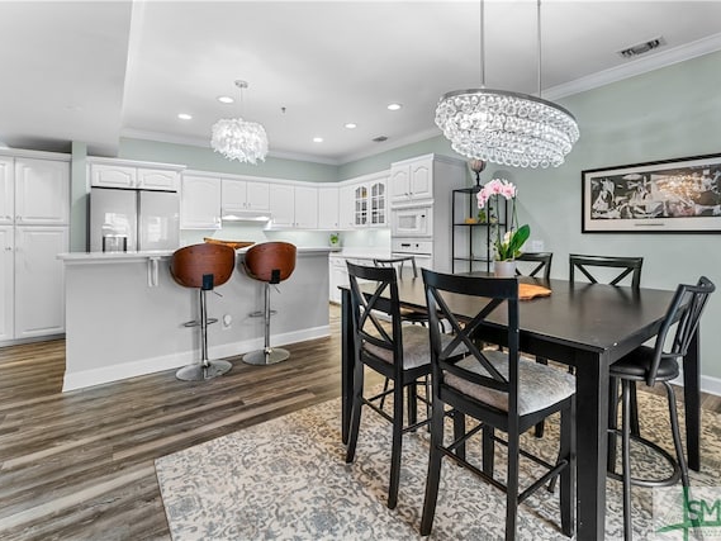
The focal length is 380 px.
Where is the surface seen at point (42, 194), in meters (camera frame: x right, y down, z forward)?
(-3.51, -0.84, 4.39)

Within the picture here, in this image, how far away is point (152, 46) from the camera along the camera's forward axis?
304 centimetres

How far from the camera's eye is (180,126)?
5123mm

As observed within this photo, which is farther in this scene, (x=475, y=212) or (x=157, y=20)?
(x=475, y=212)

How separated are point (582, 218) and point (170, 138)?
5421 mm

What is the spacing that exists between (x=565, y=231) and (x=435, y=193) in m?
1.52

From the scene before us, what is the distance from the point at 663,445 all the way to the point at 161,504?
8.43 feet

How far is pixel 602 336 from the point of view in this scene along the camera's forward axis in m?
1.22

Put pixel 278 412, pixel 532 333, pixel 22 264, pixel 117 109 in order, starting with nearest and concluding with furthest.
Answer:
pixel 532 333
pixel 278 412
pixel 117 109
pixel 22 264

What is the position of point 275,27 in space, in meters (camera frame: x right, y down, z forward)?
(-0.59, -1.72, 2.73)

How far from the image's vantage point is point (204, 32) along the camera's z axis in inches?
111

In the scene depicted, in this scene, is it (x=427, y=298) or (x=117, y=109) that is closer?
(x=427, y=298)

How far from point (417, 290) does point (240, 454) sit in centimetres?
131

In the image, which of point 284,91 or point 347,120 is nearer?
point 284,91

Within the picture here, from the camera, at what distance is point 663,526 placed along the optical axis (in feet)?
4.79

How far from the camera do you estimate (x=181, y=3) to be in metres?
2.48

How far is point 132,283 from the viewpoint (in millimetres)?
3238

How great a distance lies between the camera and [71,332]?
9.88 ft

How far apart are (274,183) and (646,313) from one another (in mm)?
5710

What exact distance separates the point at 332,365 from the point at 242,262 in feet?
4.40

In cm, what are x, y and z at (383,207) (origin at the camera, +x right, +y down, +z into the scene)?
(36, -97, 585)

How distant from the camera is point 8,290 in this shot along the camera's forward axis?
4.25m

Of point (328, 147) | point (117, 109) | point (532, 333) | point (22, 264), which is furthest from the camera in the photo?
point (328, 147)
